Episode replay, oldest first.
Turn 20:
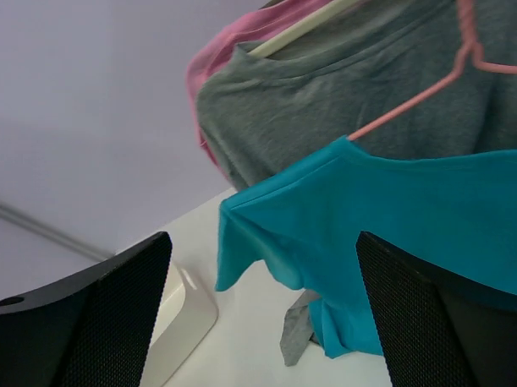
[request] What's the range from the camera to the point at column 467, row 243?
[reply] 292 mm
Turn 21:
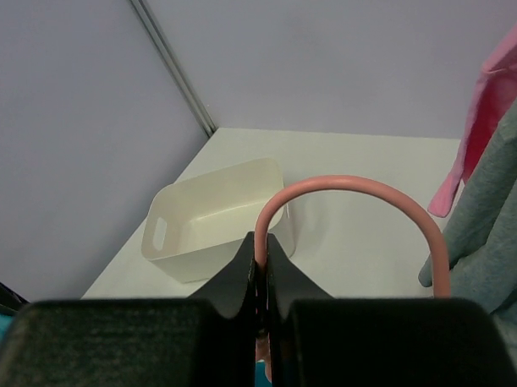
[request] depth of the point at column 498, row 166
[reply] 248 mm
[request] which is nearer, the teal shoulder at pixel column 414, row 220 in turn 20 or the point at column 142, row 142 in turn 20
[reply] the teal shoulder at pixel column 414, row 220 in turn 20
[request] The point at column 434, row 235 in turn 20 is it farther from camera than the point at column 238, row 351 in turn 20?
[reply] no
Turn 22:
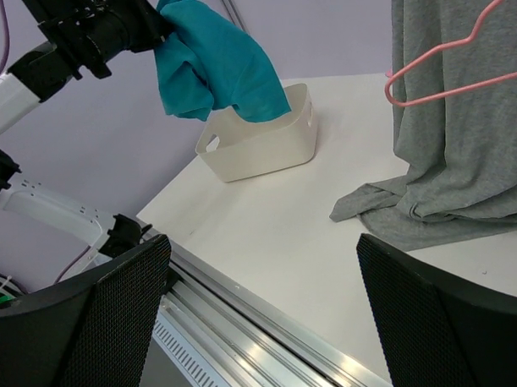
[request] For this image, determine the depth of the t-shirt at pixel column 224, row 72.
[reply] 619 mm
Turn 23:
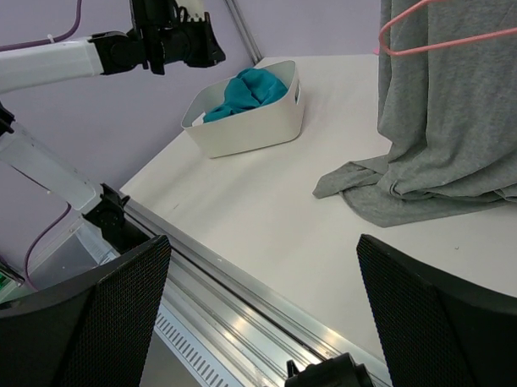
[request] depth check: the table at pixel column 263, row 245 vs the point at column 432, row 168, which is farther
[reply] the table at pixel column 263, row 245
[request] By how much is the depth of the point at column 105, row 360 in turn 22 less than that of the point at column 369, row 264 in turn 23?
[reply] 41 mm
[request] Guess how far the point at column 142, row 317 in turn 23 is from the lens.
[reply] 117 mm
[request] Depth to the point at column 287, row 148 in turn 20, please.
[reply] 355 mm
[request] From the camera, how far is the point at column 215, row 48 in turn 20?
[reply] 345 mm
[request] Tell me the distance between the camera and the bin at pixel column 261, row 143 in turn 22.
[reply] 751 mm
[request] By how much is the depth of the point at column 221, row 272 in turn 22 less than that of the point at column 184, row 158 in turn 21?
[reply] 365 mm
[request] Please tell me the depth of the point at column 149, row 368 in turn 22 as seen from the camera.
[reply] 579 mm
